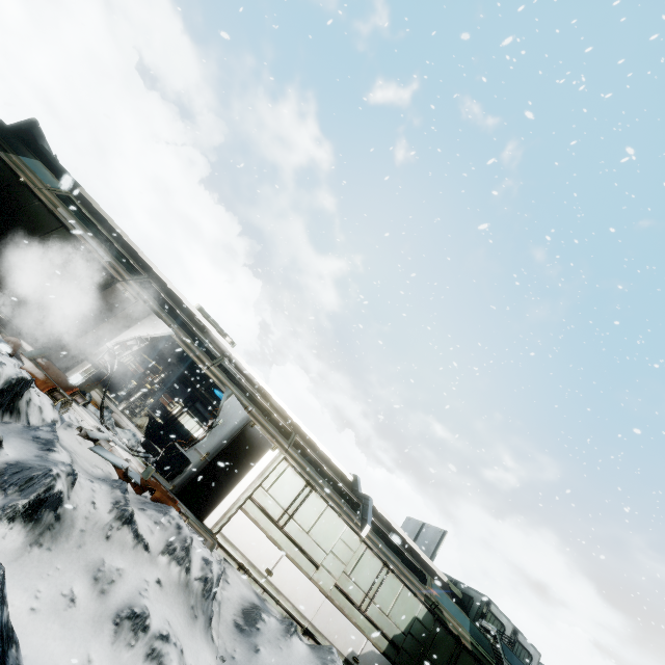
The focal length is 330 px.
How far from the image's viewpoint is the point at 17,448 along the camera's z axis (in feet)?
15.5

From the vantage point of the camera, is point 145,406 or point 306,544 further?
point 145,406

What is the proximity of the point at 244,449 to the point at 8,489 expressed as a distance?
6.16m

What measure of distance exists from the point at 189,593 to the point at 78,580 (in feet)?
6.71

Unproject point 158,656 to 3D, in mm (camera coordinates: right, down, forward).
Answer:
(-2192, 4076, 4188)

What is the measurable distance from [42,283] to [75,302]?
0.89 m

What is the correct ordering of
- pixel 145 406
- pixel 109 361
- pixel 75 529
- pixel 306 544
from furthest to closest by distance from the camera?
1. pixel 145 406
2. pixel 306 544
3. pixel 109 361
4. pixel 75 529

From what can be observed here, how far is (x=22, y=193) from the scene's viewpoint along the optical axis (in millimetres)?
9188

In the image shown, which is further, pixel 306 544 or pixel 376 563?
pixel 376 563

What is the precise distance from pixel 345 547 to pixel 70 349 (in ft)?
31.2

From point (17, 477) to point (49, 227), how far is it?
314 inches

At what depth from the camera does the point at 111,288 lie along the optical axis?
9.68 m

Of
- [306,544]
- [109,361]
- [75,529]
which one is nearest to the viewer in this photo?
[75,529]

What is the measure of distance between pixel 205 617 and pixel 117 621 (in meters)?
2.05

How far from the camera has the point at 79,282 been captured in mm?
9172

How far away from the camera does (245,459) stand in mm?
9797

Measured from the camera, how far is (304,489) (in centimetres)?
1009

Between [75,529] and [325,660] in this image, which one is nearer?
[75,529]

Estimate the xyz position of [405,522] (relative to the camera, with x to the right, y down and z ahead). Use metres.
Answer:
(4.58, 11.85, 20.78)

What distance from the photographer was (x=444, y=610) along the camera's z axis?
11.5 metres

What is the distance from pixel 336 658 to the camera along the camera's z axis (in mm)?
7363

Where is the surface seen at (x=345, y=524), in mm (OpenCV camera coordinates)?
(403, 5941, 10305)

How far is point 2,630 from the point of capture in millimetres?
2881
